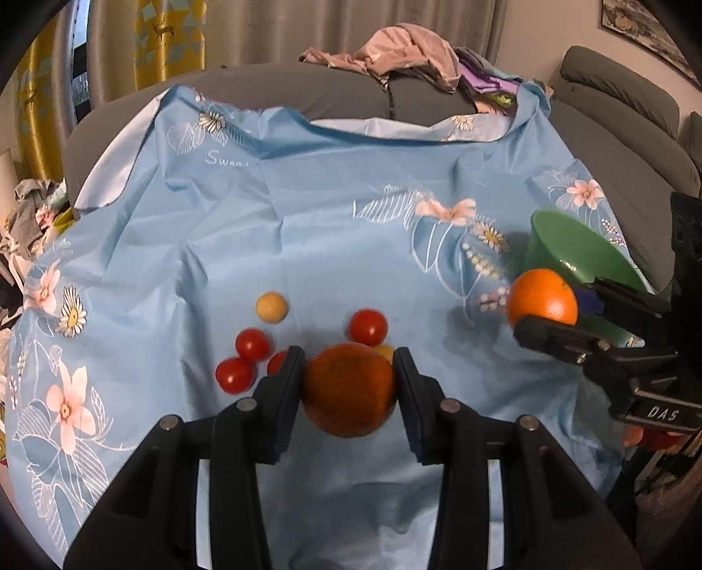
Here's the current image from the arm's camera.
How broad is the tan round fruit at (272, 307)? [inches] 1.0
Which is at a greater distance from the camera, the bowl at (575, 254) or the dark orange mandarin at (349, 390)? bowl
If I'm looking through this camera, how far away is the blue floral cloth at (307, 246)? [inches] 11.0
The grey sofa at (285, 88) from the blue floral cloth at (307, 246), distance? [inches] 15.4
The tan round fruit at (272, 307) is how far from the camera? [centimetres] 20.8
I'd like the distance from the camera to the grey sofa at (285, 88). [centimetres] 42.0
